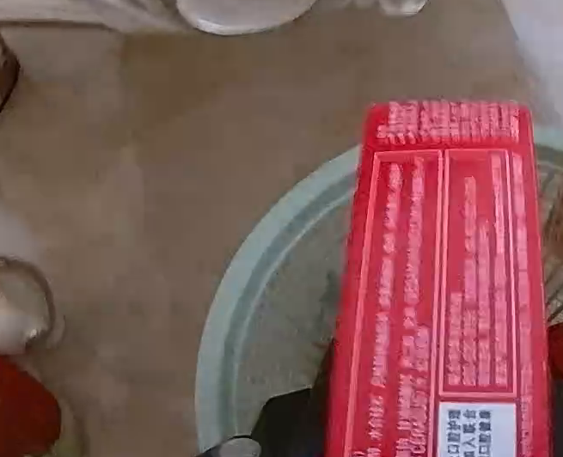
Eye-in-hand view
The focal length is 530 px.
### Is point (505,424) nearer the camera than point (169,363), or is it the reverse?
Point (505,424).

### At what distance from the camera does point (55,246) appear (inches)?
About 20.6 in.

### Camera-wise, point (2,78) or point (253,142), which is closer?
Point (253,142).

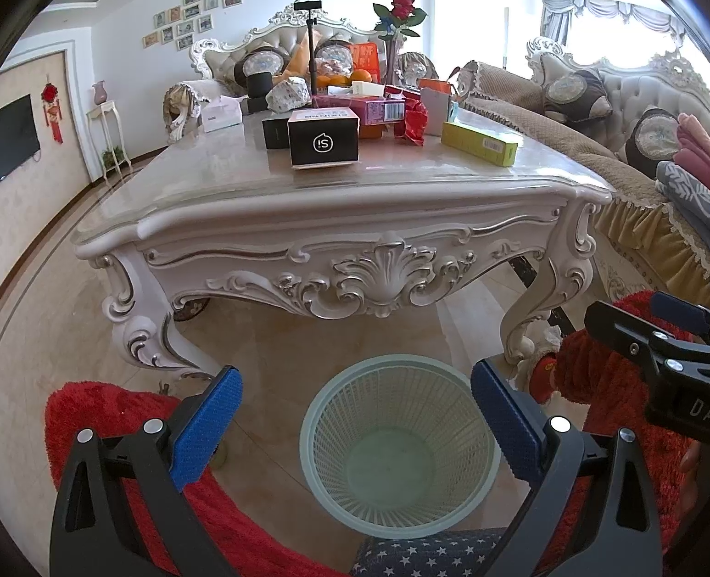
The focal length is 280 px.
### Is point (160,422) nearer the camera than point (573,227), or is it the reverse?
Point (160,422).

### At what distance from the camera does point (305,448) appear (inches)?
About 11.3 in.

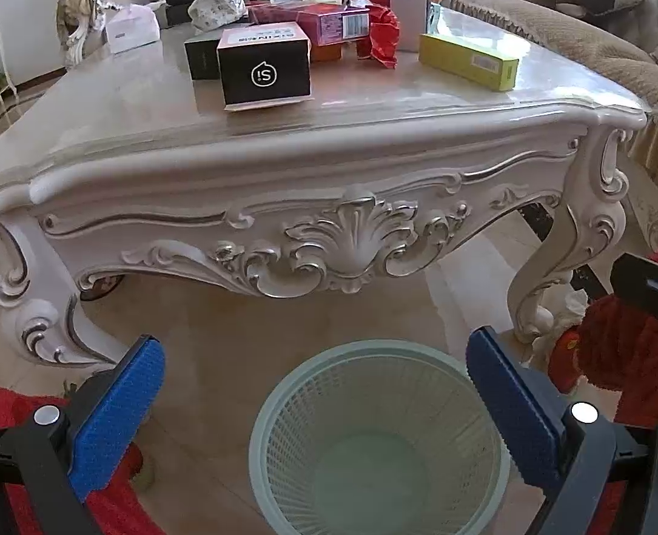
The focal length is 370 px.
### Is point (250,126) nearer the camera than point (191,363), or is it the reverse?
Point (250,126).

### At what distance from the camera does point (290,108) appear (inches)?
About 9.3 in.

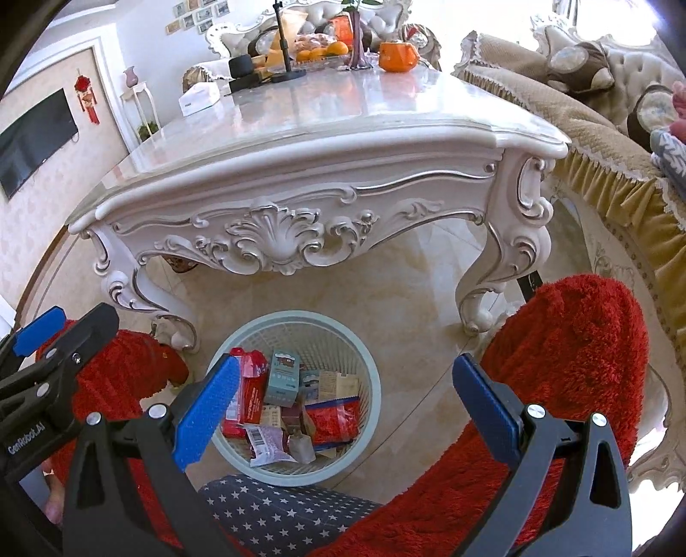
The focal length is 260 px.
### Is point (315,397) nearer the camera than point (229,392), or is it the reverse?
Point (229,392).

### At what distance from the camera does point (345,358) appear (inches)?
About 15.4 in.

